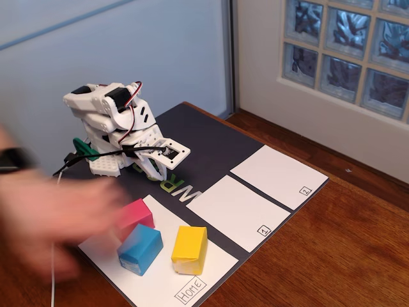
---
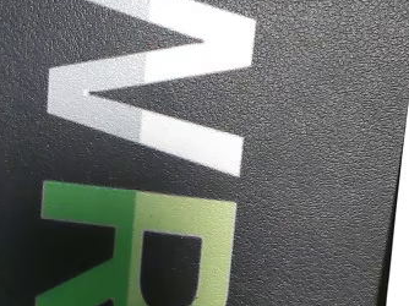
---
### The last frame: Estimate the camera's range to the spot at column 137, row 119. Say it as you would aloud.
ten centimetres

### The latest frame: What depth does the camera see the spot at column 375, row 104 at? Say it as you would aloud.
ten centimetres

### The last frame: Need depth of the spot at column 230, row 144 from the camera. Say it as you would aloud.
ten centimetres

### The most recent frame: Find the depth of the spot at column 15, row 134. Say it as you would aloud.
ten centimetres

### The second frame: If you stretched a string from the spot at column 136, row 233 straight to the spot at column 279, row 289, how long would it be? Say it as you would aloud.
four centimetres

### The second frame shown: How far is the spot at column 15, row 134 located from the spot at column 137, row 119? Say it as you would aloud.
three centimetres

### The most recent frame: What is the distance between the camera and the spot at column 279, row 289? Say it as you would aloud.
eleven centimetres

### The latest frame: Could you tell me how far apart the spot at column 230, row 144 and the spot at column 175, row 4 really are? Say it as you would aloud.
four centimetres

